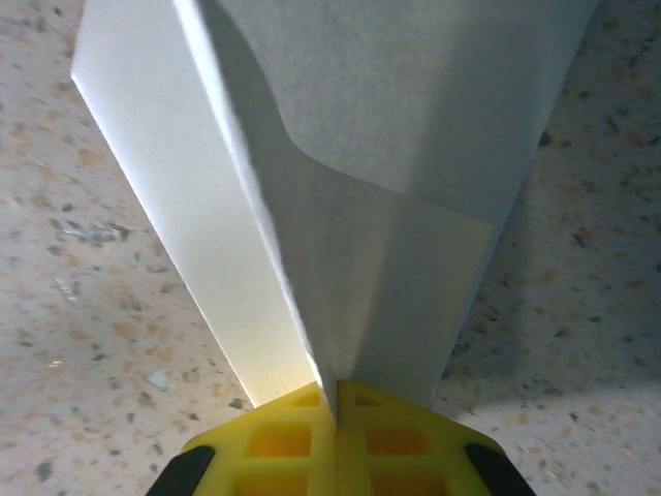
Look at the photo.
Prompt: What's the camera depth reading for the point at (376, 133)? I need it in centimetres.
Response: 8.5 cm.

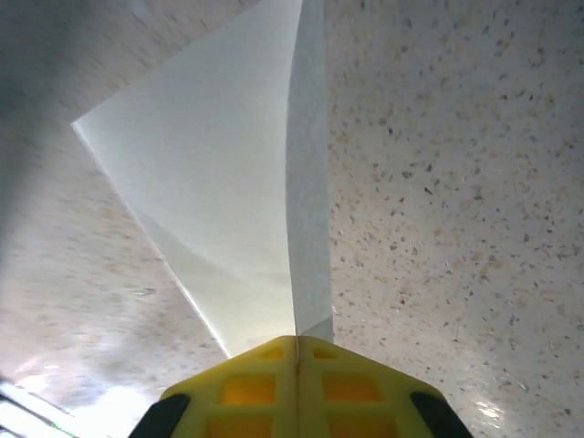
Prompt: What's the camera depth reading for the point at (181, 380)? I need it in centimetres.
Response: 22.5 cm.

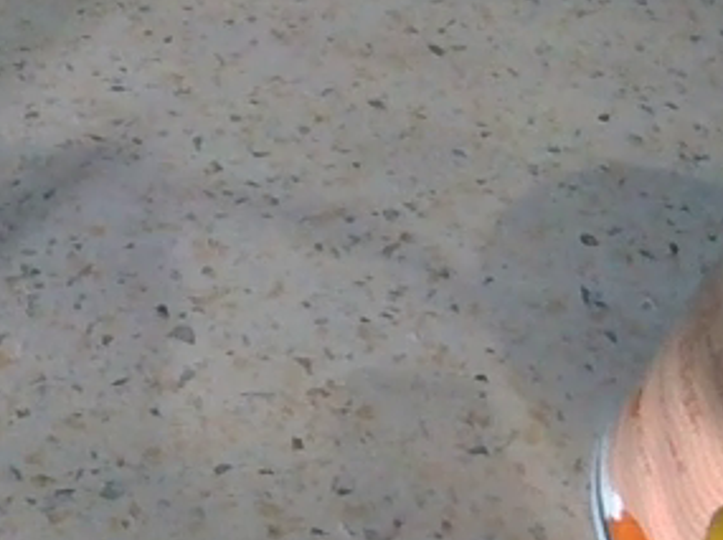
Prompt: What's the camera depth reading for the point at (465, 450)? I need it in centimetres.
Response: 19.3 cm.

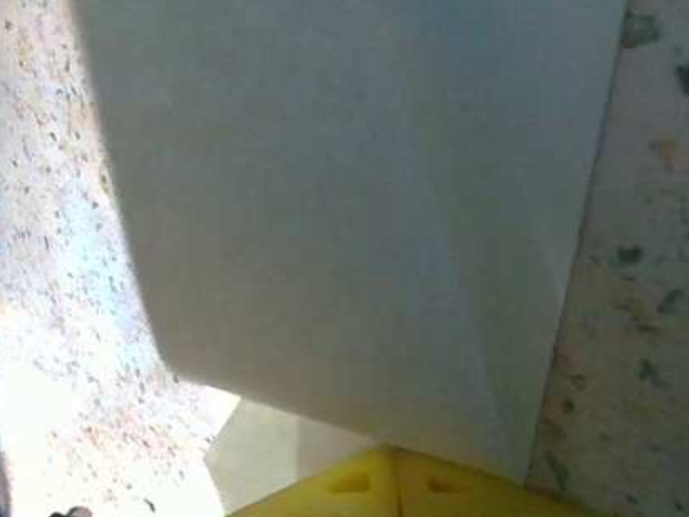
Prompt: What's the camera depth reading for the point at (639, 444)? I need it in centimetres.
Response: 6.4 cm.

